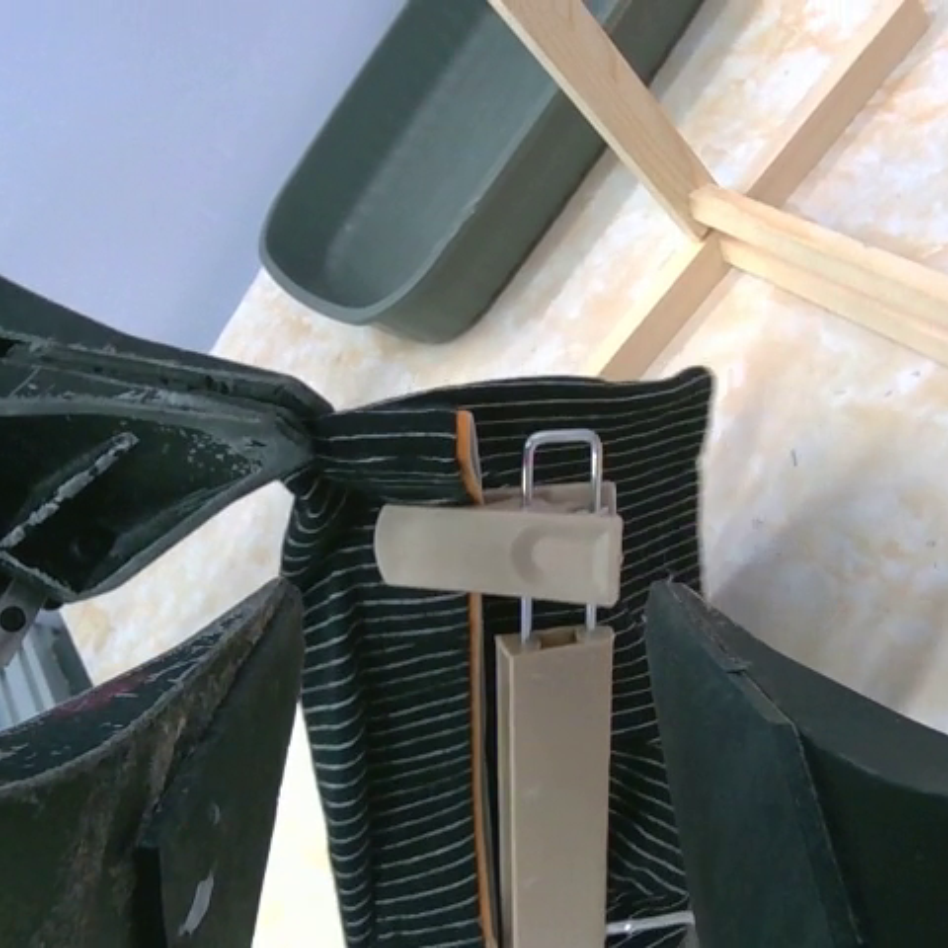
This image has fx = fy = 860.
The gap between the jaw tips and the metal hook near 571,435 is about 68 millimetres.
Aligning the TCP with the black striped underwear requires a shift to the left.
The forward distance from the fingertips along the tool axis to the black striped underwear is 14 millimetres.
